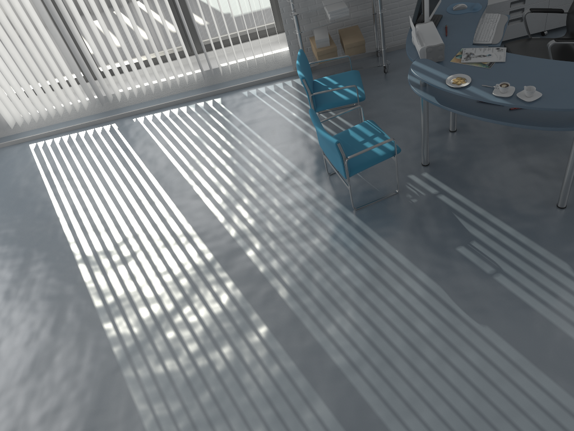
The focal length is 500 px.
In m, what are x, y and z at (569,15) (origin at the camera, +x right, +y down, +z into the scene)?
(2.32, -1.64, 4.09)

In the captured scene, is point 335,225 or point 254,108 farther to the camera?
point 254,108

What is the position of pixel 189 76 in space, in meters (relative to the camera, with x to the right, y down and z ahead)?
(-1.11, -1.58, 5.66)

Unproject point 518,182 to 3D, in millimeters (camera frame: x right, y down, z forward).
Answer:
(1751, -248, 3756)

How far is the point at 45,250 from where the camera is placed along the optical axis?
4.38m

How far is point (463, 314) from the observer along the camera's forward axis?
3108mm

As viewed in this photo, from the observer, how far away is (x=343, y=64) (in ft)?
17.1

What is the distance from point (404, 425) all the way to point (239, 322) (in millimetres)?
1260

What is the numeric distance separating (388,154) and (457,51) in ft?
3.15

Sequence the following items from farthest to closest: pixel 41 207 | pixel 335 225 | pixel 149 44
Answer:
pixel 149 44 → pixel 41 207 → pixel 335 225

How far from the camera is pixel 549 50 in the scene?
3.78 meters

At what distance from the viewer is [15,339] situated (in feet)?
12.3

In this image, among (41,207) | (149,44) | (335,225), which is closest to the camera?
(335,225)

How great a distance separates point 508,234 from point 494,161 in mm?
769

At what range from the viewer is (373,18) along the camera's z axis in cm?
510

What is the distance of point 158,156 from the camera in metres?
4.99

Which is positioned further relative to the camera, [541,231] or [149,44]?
[149,44]

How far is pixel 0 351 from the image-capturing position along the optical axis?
12.1 ft

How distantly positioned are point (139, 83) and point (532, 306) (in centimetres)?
446

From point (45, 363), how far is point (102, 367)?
471mm

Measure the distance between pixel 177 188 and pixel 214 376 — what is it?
197 centimetres

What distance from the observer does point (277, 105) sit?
5.18m
